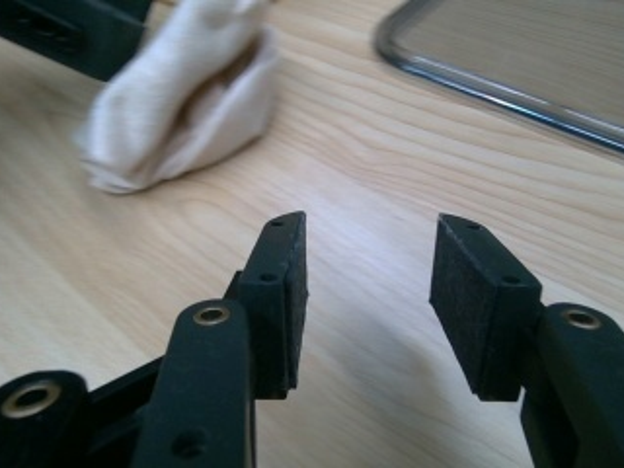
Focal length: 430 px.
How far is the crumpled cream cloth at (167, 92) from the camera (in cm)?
16.1
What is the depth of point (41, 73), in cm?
21.9
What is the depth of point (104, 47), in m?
0.165
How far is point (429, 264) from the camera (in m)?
0.137
